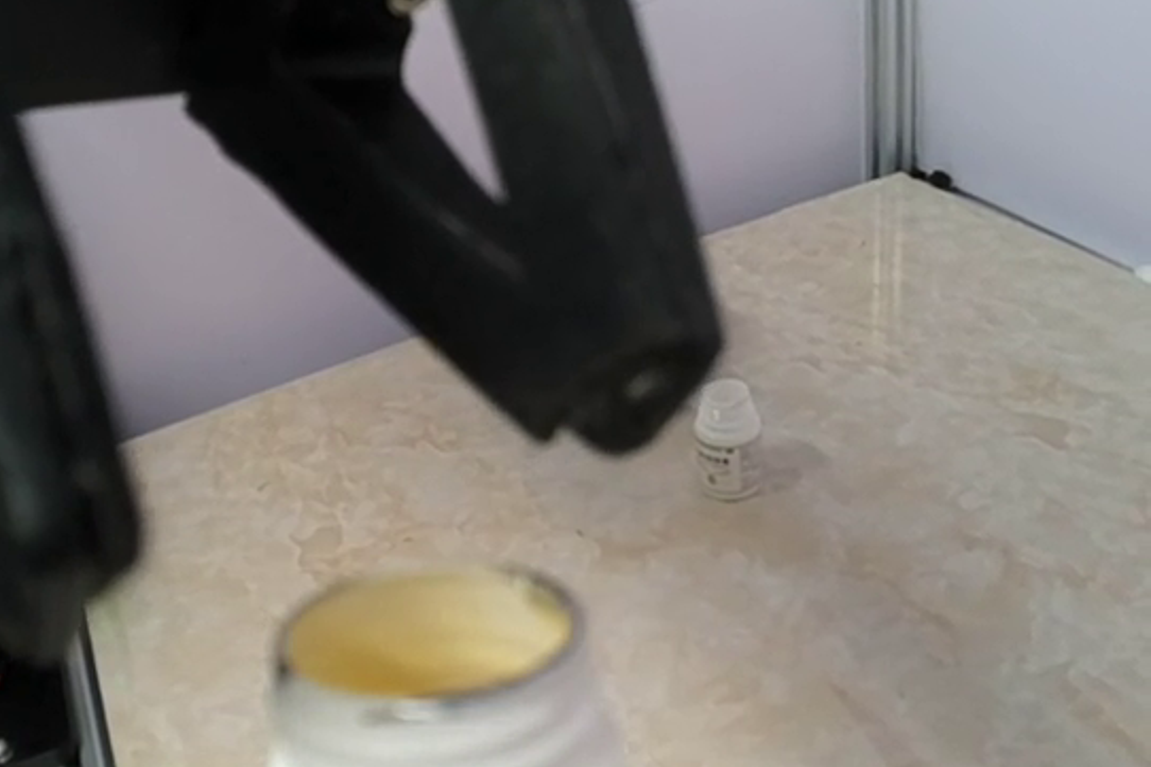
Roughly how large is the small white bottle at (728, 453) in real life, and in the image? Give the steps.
Physical size ≈ 6.3 cm
Endpoints: (728, 379), (728, 500)
Size in pixels = 500 - 379 = 121 px
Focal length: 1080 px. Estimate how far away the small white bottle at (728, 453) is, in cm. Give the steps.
Depth = focal length × physical size / size in pixels = 1080 × 6.3 / 121 = 56.2 cm
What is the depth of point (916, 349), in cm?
64.4
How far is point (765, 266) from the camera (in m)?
0.77
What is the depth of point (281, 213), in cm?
73.4
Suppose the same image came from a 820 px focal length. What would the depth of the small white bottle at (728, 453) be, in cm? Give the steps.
Depth = focal length × physical size / size in pixels = 820 × 6.3 / 121 = 42.7 cm
